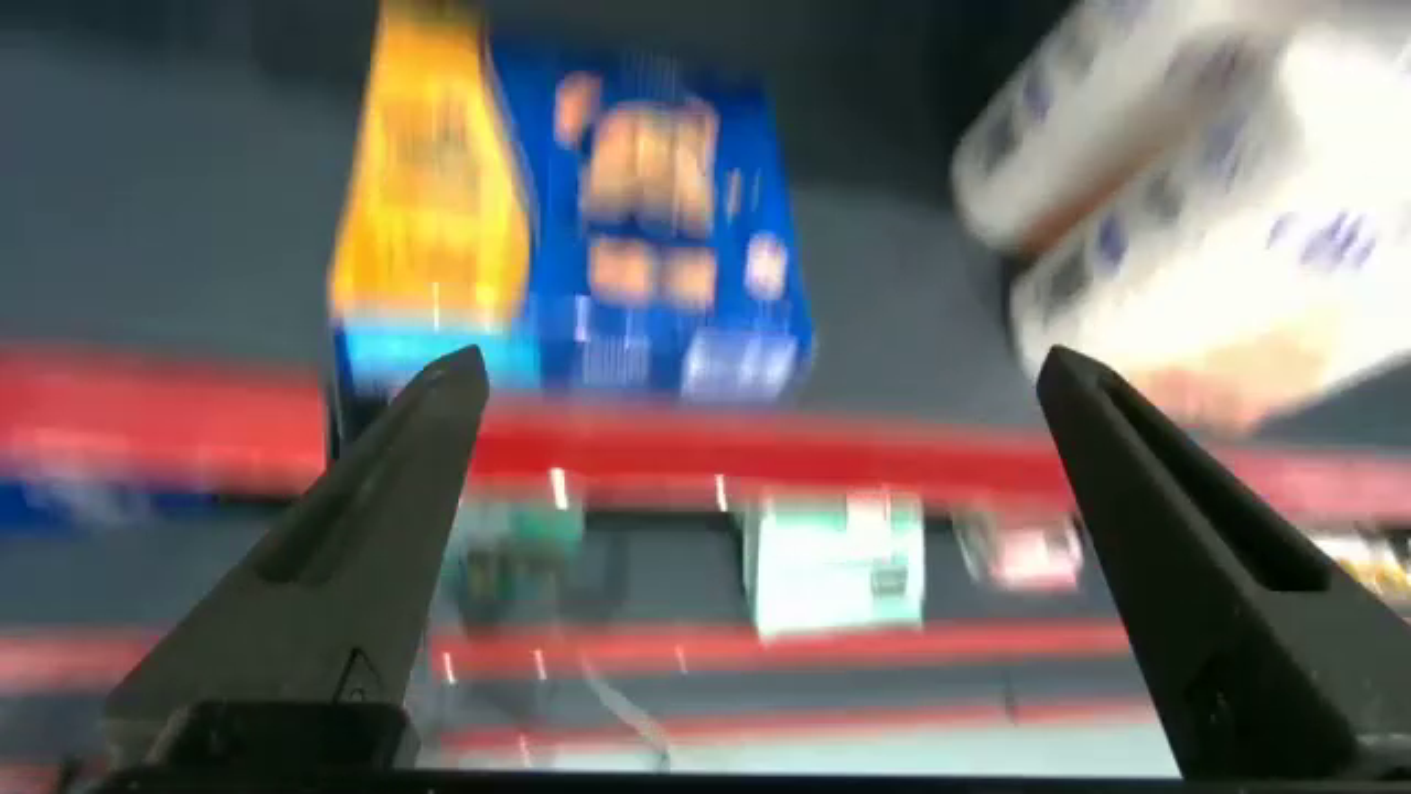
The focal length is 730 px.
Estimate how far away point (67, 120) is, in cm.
25.6
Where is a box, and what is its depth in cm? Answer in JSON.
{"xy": [565, 234], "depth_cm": 23.2}
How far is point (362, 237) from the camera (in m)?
0.212
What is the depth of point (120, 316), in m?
0.228
